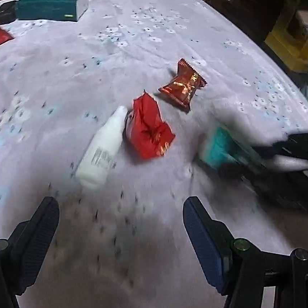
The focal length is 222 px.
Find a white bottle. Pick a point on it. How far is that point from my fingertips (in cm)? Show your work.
Where the fingertips would meet: pixel (121, 199), depth ≈ 13.1 cm
White bottle: pixel (102, 149), depth ≈ 20.9 cm
Forward = object depth - fingertip depth = 20.9 - 13.1 = 7.8 cm
Right of the fingertips ≈ -1.8 cm
Down from the fingertips ≈ -2.8 cm
Total distance = √(forward² + right² + down²) = √(7.8² + (-1.8)² + (-2.8)²) = 8.5 cm
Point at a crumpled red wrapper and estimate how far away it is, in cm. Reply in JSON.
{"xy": [149, 131], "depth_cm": 21.7}
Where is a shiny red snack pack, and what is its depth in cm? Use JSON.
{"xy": [182, 86], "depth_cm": 27.7}
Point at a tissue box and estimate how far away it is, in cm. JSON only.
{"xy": [51, 3], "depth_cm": 37.6}
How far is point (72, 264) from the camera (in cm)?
17.2
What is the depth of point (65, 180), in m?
0.218
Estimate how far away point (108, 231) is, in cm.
19.3
